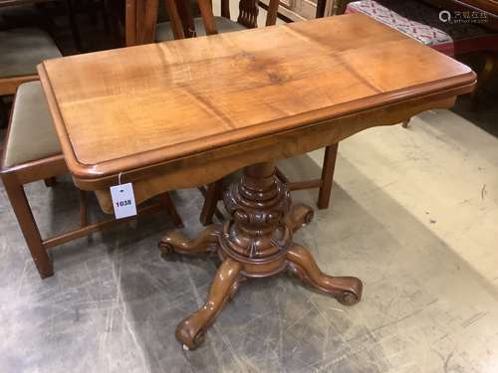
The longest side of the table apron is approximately 81 cm.
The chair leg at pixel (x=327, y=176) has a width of 3 cm.
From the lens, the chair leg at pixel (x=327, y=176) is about 198 cm away.
